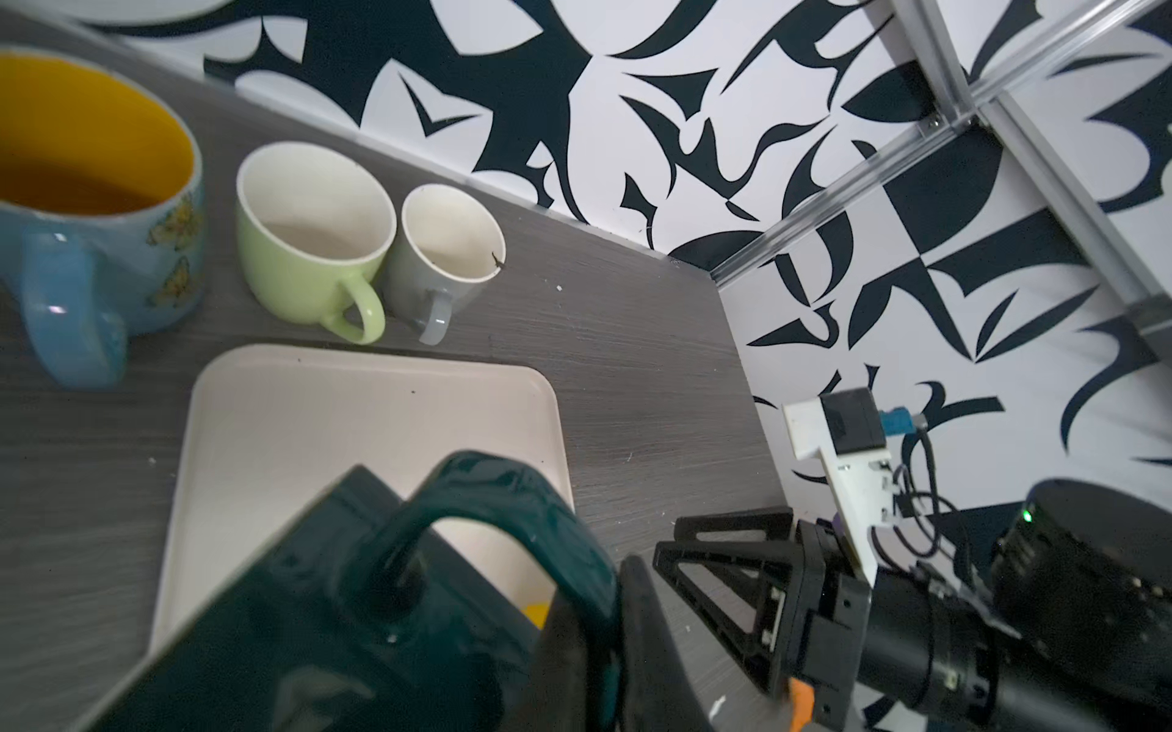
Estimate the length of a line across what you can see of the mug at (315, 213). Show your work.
Actual size ≈ 11.4 cm
Edges: (302, 323), (323, 147)
Apparent size = √((323 - 302)² + (323 - 147)²) = 177 px
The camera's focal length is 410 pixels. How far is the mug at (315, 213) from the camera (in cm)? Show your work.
Depth = focal length × actual size / apparent size = 410 × 11.4 / 177 = 26.4 cm
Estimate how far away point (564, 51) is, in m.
0.420
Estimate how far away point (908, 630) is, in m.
0.195
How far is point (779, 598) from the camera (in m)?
0.202
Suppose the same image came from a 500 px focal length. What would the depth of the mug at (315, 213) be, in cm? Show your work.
Depth = focal length × actual size / apparent size = 500 × 11.4 / 177 = 32.2 cm
